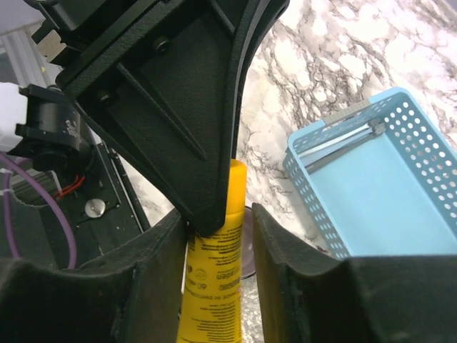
### distance gripper fingertips→the yellow tube seen at (212, 286)? (in centimeters)
Approximately 3.8 centimetres

